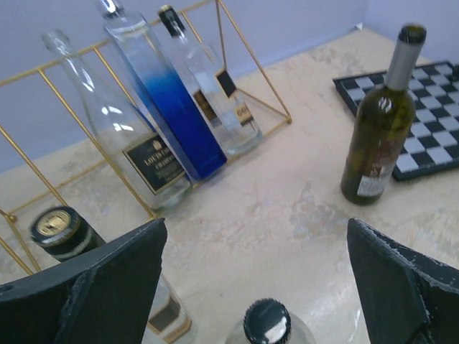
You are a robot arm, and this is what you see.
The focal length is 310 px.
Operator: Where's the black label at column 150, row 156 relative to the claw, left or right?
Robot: Left, as far as I can tell.
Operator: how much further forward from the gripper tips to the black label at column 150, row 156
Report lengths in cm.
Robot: The black label at column 150, row 156 is 24.6cm ahead.
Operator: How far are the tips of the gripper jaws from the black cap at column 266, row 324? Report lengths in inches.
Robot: About 2.8in.
